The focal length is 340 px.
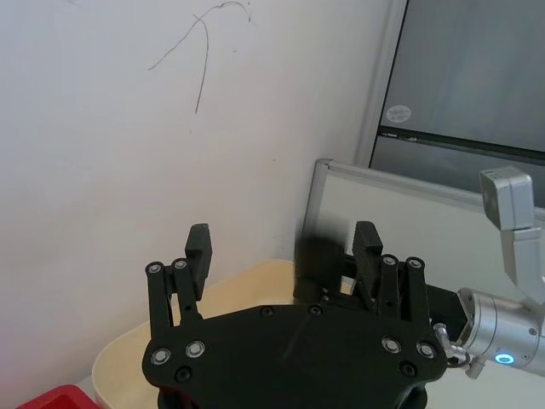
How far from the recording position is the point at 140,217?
367 mm

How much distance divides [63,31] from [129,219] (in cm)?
18.2

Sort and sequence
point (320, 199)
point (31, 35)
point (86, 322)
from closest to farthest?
point (31, 35), point (86, 322), point (320, 199)

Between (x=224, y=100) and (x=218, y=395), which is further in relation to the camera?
(x=224, y=100)

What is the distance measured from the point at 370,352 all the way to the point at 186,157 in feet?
1.07

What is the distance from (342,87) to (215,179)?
0.38 m

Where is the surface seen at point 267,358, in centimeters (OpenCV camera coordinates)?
(-0.2, 5.1, 10.7)

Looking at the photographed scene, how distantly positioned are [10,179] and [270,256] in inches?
18.33

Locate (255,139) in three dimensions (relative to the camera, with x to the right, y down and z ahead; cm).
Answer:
(-2.7, -8.7, 48.6)

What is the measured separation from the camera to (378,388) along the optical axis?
0.10 metres

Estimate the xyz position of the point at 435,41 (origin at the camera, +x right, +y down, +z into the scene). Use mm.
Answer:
(384, -375, 789)

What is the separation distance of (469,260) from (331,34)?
46.6 cm

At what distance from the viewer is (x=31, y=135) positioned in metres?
0.26

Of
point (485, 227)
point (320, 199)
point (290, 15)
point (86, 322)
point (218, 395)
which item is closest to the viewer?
point (218, 395)

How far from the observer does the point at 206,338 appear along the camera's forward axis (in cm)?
11.3

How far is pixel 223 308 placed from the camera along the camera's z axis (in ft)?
1.65

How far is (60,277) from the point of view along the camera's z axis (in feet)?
1.06

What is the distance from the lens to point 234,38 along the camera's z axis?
1.254ft

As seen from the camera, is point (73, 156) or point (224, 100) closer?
point (73, 156)

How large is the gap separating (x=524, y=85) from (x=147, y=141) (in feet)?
2.63

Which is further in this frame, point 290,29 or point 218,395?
point 290,29

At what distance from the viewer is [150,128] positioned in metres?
0.34

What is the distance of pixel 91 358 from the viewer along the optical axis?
381mm
